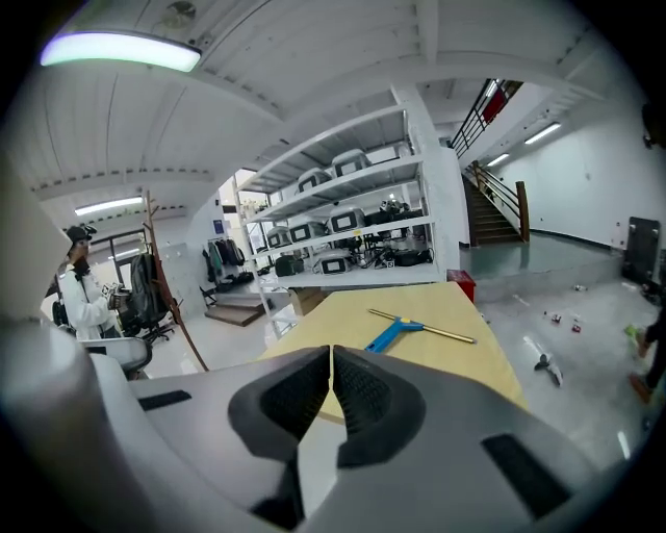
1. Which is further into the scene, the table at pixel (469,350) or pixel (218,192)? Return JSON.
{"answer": "pixel (218,192)"}
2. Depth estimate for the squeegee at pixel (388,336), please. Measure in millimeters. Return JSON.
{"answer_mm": 346}
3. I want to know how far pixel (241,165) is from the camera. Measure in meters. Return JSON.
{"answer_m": 2.15}
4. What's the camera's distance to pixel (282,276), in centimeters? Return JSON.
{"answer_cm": 204}
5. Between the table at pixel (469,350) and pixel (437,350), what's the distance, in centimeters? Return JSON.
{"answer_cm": 7}
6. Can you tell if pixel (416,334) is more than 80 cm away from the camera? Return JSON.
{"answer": false}
